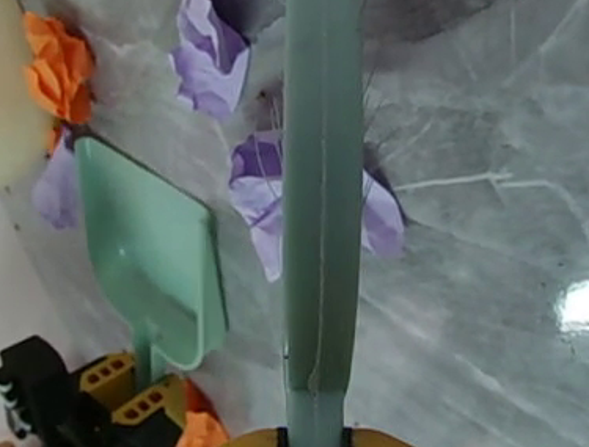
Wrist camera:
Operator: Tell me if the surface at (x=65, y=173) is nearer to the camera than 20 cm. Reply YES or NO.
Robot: NO.
